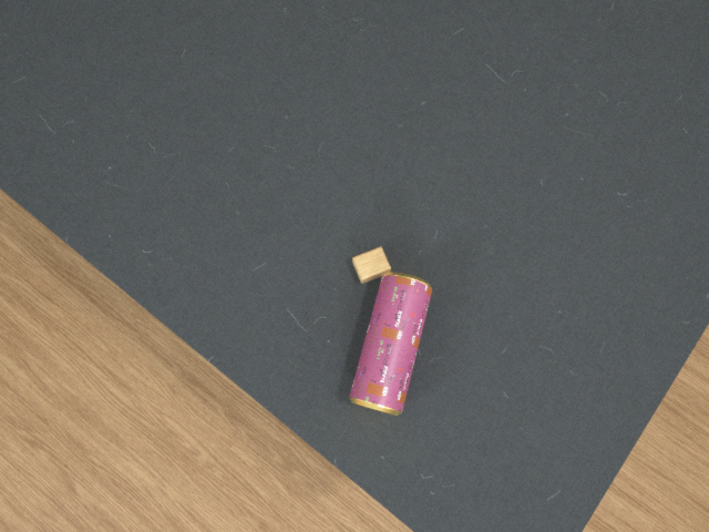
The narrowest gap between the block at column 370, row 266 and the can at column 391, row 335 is 6 millimetres.
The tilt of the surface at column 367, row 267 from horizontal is 0°.
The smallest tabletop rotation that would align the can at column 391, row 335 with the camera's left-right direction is 74°.
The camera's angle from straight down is 14°.
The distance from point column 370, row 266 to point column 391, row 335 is 85 millimetres.
